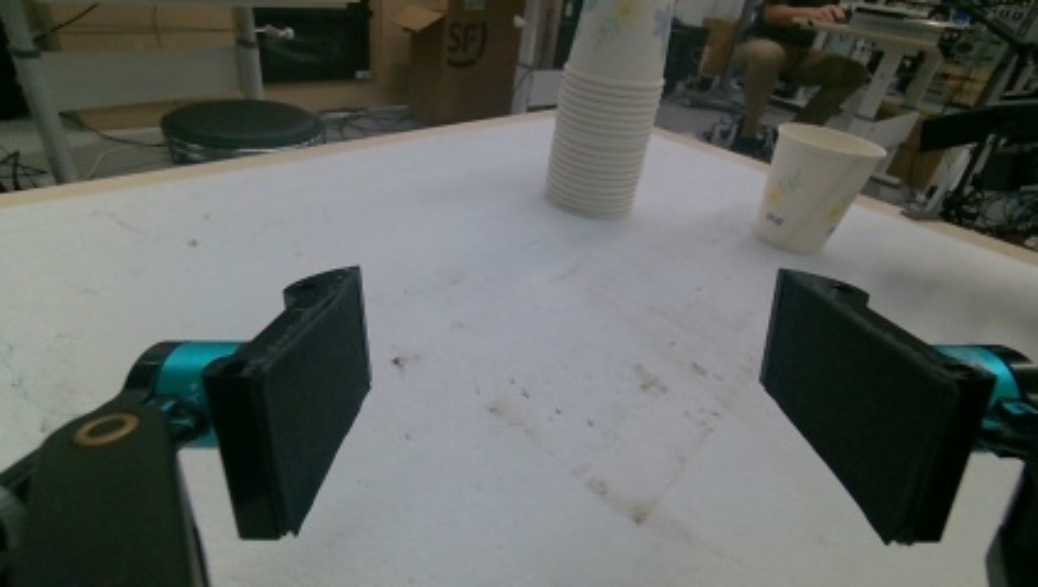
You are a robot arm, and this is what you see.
the cup at x=826, y=160 length: 100 mm
